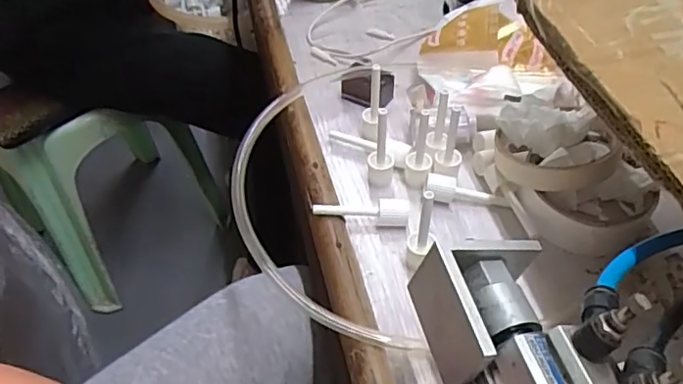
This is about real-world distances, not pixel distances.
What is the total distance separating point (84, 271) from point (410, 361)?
94.9 centimetres

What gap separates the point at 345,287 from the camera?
0.35 m

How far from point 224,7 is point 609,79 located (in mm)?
826

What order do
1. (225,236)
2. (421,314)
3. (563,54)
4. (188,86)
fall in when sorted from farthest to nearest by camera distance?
(225,236) → (188,86) → (563,54) → (421,314)

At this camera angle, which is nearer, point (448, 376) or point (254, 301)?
point (448, 376)

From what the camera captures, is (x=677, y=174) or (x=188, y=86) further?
(x=188, y=86)

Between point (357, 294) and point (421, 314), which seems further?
point (357, 294)

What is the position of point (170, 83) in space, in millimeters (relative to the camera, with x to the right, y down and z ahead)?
(-266, -168, 904)

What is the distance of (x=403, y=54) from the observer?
527mm

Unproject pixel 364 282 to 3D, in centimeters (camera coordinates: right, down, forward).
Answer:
(1.4, 5.7, 35.3)

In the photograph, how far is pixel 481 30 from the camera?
17.85 inches

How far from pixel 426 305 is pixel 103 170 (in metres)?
1.32

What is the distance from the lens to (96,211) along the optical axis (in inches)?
56.33

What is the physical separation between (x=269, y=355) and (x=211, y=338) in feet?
0.14

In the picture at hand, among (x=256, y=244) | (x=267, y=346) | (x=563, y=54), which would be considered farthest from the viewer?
(x=267, y=346)

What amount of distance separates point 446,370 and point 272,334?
0.19m

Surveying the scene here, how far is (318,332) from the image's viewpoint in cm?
41.2

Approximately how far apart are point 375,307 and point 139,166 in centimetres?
120.6

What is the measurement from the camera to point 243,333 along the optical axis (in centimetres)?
41.0

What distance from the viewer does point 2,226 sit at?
780mm

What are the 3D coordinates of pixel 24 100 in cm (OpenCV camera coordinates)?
(-47.9, -13.8, 88.8)

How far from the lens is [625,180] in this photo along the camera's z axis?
1.239 feet

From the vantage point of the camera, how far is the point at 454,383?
0.24 meters
